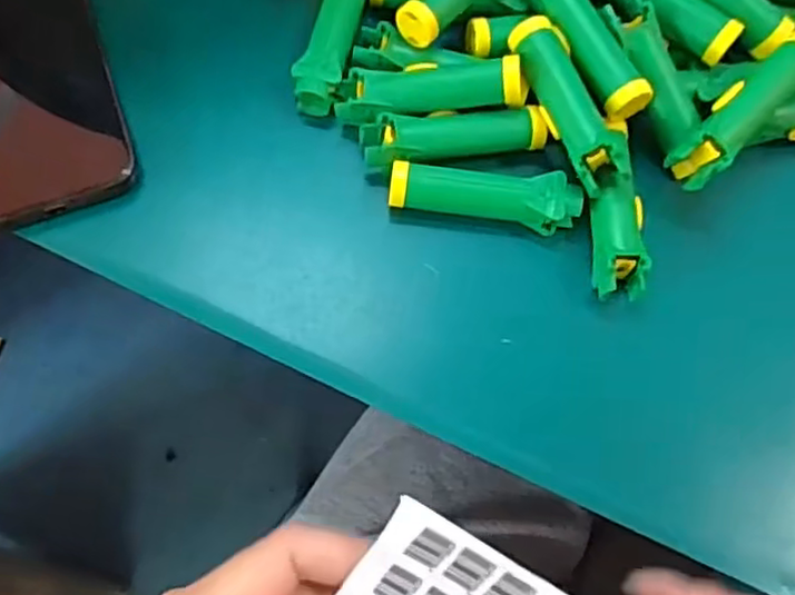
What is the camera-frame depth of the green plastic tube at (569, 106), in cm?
31.6
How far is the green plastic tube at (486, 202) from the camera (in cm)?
32.1
